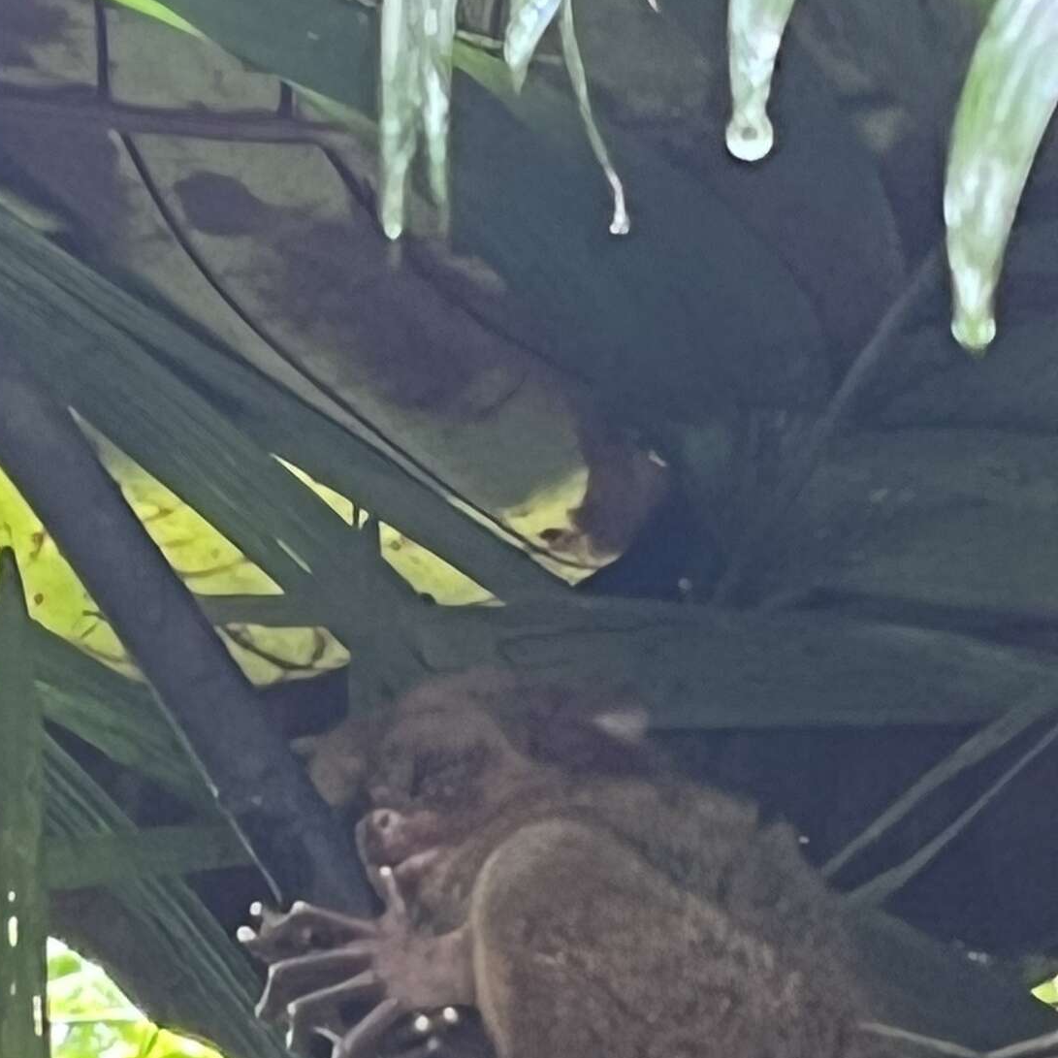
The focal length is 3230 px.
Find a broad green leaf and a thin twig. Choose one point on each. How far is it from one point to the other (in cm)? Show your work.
Broad green leaf: at (504, 158), depth ≈ 54.4 cm
Thin twig: at (824, 429), depth ≈ 55.1 cm
Offset in the image plane ≈ 7.1 cm
Depth offset = 55.1 - 54.4 = 0.7 cm
Total distance = √(offset in the image plane² + depth offset²) = √(7.1² + 0.7²) = 7.1 cm
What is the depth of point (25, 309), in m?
0.563
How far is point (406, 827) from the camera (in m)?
0.554
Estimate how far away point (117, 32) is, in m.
0.560
